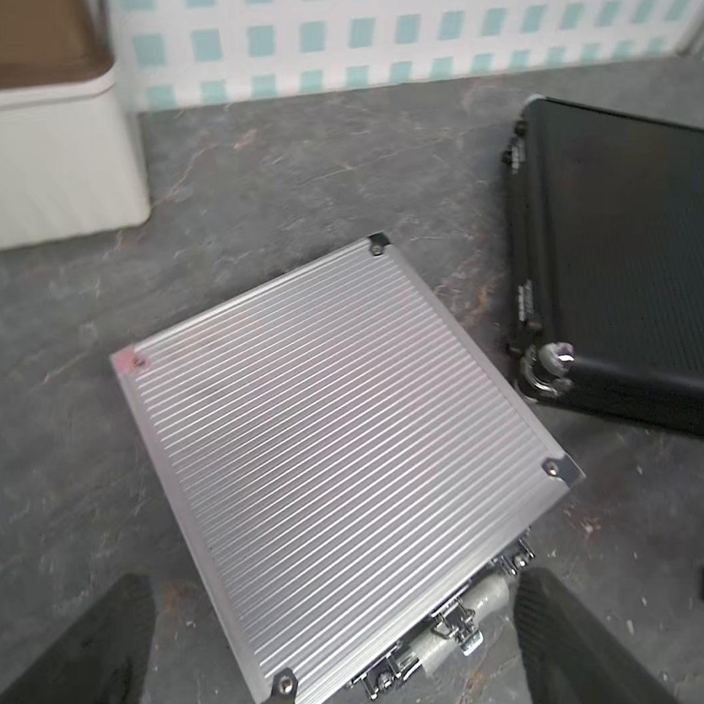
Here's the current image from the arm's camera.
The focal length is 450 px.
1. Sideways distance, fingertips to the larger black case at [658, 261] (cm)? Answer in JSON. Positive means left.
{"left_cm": -24.7}
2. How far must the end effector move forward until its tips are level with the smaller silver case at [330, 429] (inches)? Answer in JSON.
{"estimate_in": 5.6}
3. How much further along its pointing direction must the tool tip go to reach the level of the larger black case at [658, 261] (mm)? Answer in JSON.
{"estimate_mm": 268}
